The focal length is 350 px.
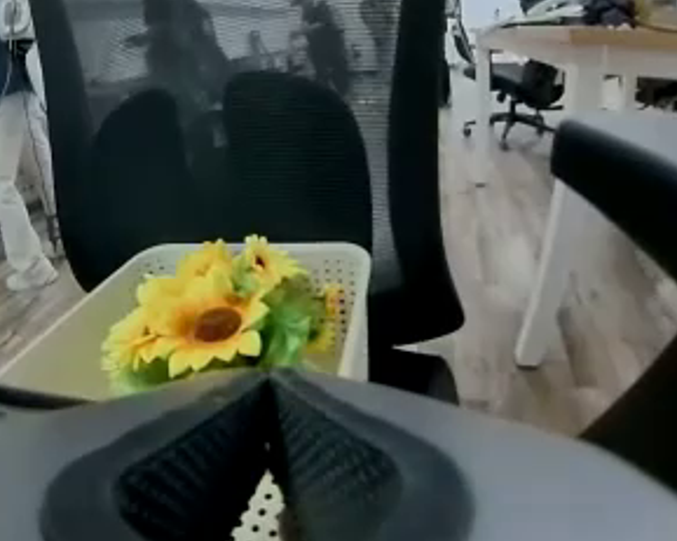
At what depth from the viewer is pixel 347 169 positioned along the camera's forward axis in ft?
1.009

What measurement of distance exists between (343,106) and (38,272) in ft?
5.345

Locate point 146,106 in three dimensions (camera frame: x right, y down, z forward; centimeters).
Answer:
(-19.8, -16.7, 30.5)

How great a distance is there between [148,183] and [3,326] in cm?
138.2

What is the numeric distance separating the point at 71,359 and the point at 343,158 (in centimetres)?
30.9

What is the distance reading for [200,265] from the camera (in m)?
0.270

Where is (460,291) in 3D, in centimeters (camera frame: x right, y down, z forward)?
(39.3, 7.4, 116.7)

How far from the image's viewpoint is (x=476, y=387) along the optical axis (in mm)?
874

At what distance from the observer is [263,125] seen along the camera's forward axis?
303mm

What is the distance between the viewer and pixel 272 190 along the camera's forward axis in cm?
32.8

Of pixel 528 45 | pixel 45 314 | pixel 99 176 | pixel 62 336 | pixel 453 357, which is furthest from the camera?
pixel 45 314

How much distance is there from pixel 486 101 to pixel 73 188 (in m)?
1.794

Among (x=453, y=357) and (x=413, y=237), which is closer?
(x=413, y=237)

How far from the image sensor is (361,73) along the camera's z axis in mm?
277

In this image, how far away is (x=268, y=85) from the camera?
288mm

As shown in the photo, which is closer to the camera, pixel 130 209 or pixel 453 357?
pixel 130 209

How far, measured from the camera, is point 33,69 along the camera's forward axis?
97.0 cm
